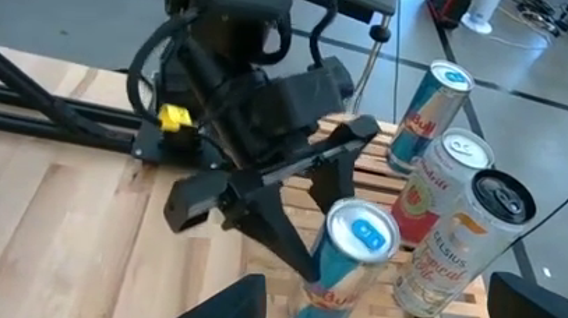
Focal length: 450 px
To drag the white can at pixel 475,232 across to the red can at pixel 459,155, does it go up or down in the image? Up.
Is 10cm forward too short, in the sense that the gripper's fingertips would stop short of the red can at pixel 459,155? Yes.
Which side should the gripper move toward to increase its distance from the red can at pixel 459,155? Left.
Gripper needs to line up with the white can at pixel 475,232. Right or left? Right.
Is 8.9cm of forward travel too little to carry the fingertips to the point where they line up with the white can at pixel 475,232? Yes.
